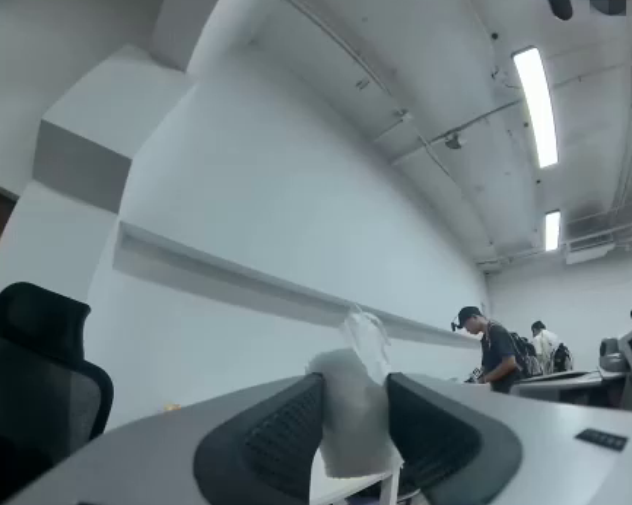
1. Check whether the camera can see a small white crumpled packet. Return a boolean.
True
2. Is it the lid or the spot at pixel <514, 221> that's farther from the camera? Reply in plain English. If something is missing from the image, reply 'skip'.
skip
